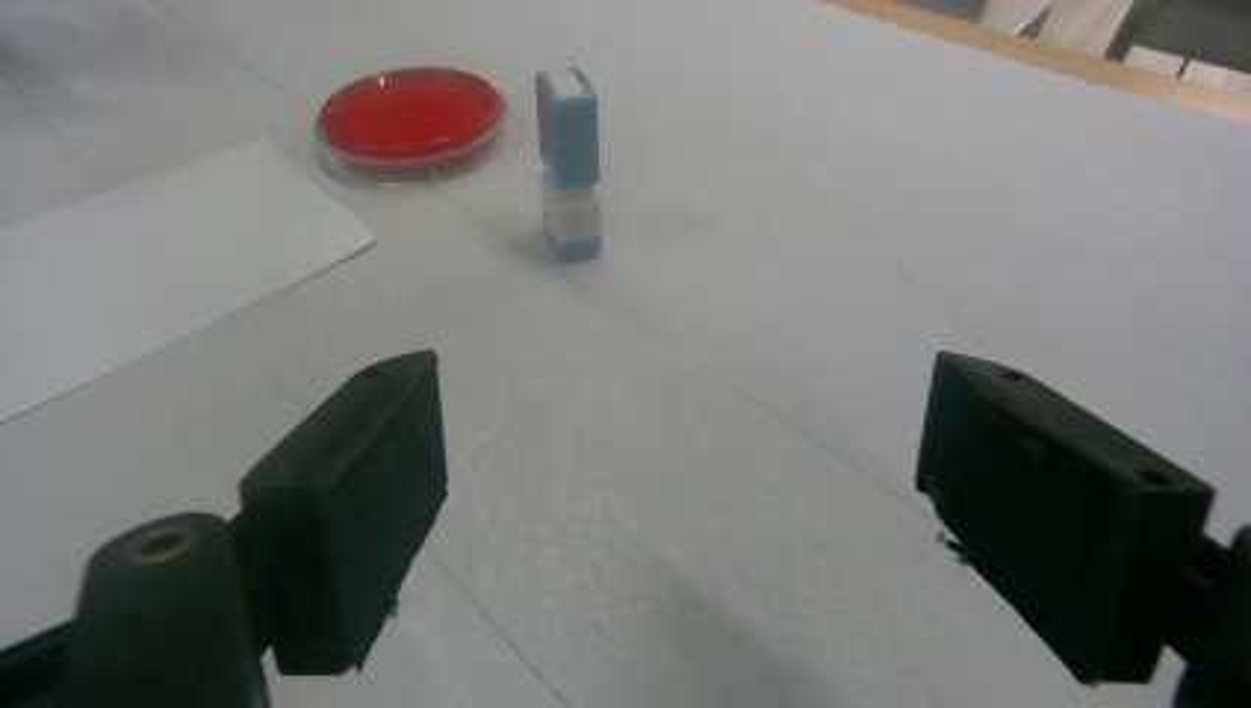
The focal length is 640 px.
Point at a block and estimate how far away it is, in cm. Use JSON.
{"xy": [570, 163], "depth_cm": 19.9}
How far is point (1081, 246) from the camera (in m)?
0.240
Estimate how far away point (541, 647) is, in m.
0.140
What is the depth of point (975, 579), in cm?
15.2
